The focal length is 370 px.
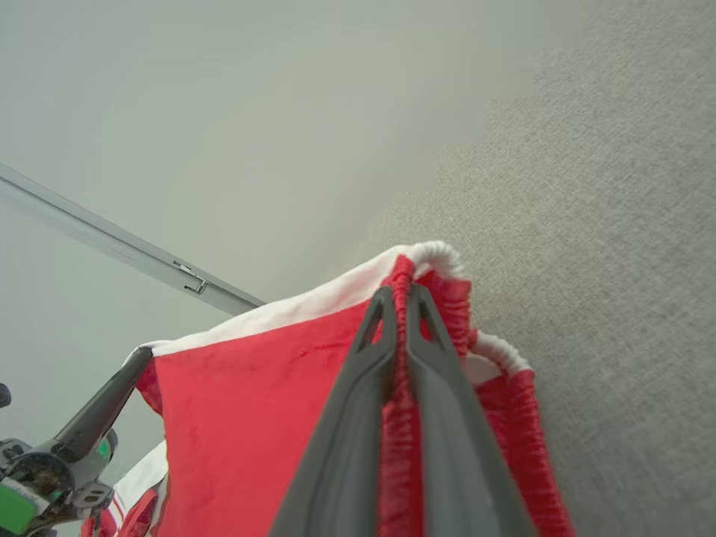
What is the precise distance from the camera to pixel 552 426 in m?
0.113

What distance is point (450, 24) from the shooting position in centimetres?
50.6

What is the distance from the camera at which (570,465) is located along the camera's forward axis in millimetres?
103

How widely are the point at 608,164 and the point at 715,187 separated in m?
0.043

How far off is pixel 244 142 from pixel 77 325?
0.549 m

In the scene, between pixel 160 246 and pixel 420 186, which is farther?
pixel 160 246

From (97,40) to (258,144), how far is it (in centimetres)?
24.1

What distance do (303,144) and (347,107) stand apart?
3.65 inches

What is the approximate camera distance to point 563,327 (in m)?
0.125

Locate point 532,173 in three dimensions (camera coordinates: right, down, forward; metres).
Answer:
(0.088, -0.048, 0.179)

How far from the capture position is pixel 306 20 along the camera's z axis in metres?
0.504

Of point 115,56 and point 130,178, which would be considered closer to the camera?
point 115,56

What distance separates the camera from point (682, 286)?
100mm

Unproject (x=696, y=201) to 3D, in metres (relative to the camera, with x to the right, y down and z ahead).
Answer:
(0.108, -0.021, 0.106)

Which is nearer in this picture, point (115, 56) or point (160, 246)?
point (115, 56)

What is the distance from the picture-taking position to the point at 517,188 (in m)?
0.181

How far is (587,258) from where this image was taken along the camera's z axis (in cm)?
13.0
